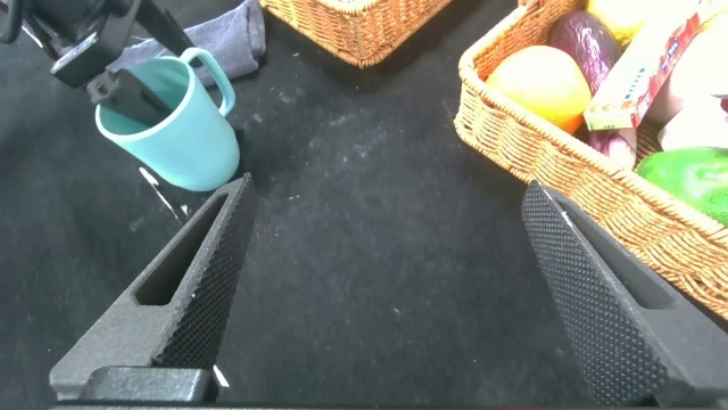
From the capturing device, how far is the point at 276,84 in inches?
15.30

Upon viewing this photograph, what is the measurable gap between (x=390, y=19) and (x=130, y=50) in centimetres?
30.1

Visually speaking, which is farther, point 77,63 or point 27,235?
point 27,235

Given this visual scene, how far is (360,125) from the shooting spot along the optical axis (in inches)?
13.61

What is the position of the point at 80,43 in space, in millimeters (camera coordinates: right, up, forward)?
(-187, 109, 243)

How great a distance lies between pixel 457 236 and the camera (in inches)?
11.12

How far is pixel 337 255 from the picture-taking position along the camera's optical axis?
293 mm

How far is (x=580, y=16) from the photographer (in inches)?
11.67

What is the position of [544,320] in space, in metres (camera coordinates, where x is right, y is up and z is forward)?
(0.122, -0.075, 0.245)

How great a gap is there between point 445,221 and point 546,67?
12.8 cm

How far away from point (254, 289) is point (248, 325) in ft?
0.09

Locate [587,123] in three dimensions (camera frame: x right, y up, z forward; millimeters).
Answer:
(151, 57, 245)

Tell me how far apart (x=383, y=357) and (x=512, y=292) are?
0.10m

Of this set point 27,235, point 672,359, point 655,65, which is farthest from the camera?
point 27,235

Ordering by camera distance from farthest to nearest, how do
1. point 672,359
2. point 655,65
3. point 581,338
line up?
point 655,65, point 581,338, point 672,359

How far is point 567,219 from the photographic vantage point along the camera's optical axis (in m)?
0.10

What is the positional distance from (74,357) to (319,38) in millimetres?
390

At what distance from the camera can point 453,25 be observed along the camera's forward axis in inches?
15.09

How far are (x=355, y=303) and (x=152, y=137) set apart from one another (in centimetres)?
18.6

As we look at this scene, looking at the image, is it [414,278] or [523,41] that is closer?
[414,278]

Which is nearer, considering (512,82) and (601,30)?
(512,82)

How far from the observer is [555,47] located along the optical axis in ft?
0.99

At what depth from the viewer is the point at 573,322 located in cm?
9.1
